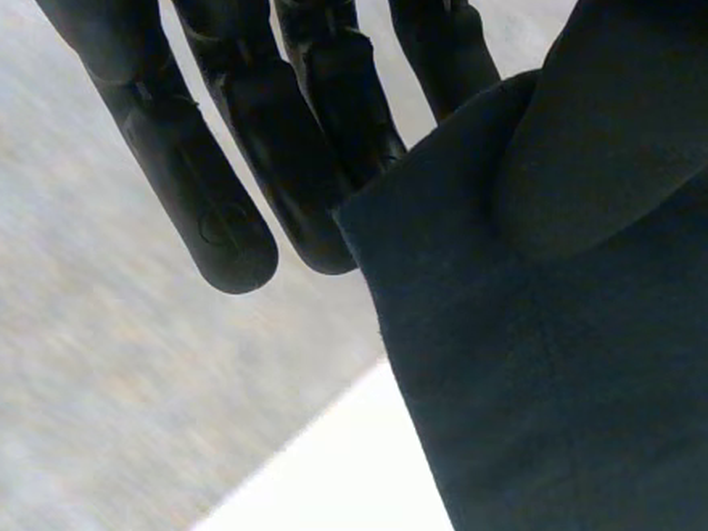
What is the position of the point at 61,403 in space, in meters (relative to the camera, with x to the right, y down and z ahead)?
(-0.269, 0.128, 0.602)

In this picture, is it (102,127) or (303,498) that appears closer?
(303,498)

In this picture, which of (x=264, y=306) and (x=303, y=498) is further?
(x=264, y=306)

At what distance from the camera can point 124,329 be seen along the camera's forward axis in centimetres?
61.1

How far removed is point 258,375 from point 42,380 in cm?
19.4

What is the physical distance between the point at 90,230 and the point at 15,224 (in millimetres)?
62

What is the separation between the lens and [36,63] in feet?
1.926

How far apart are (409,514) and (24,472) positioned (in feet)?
1.320

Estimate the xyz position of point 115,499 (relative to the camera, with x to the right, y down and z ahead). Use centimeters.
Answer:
(-22.7, 22.4, 61.5)

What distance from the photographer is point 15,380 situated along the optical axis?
593mm

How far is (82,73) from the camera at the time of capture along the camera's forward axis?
596 millimetres

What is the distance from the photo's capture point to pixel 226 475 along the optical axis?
2.087 ft

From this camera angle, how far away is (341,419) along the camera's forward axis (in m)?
0.602

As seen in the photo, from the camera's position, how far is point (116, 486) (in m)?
0.615

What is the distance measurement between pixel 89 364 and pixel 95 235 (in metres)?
0.120

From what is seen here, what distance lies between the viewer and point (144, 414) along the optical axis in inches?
24.31

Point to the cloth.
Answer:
(644, 420)
